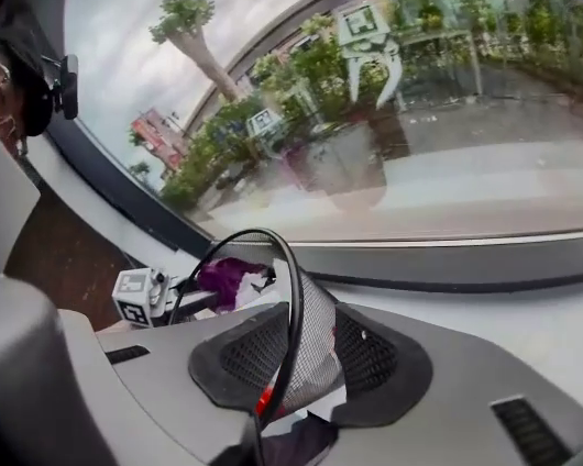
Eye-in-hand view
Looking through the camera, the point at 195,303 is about 25.5 centimeters away.
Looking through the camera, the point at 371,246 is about 31.2 centimeters away.
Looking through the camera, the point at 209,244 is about 84.9 centimeters away.
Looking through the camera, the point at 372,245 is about 31.2 centimeters away.
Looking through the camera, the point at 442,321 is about 19.4 centimeters away.
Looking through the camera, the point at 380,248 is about 29.6 centimeters away.
